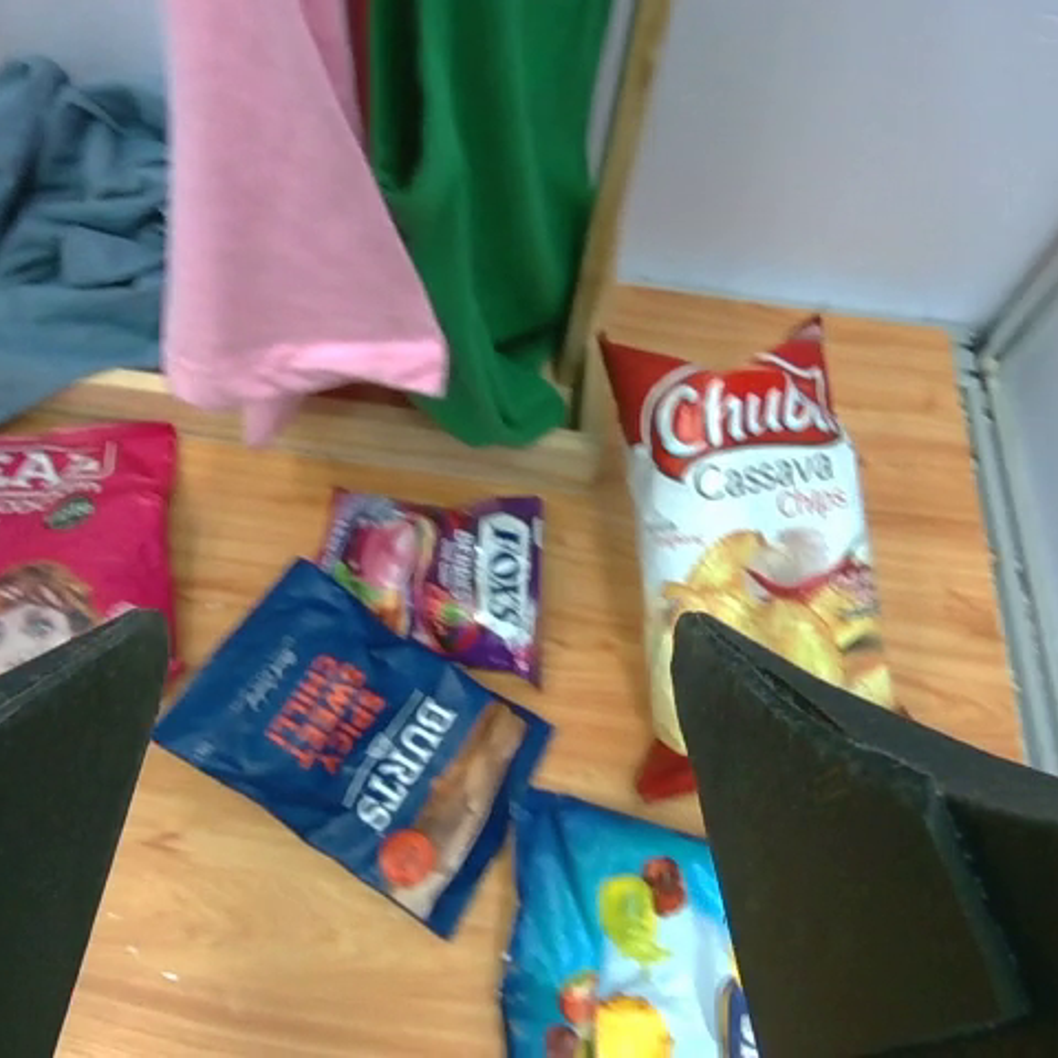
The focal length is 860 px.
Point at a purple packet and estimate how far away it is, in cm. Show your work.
Position in the image: (450, 574)
Opposite edges: (341, 584), (537, 590)
Size in the image = √((537 - 341)² + (590 - 584)²) = 196 px
True size ≈ 12.3 cm
Distance from the camera = focal length · true size / size in the image = 860 · 12.3 / 196 = 54.0 cm
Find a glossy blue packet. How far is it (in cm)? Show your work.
Position in the image: (397, 765)
Opposite edges: (223, 645), (503, 836)
Size in the image = √((503 - 223)² + (836 - 645)²) = 339 px
True size ≈ 19.3 cm
Distance from the camera = focal length · true size / size in the image = 860 · 19.3 / 339 = 49.0 cm
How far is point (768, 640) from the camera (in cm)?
46.8
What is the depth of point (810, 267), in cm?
69.2
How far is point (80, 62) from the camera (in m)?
0.655
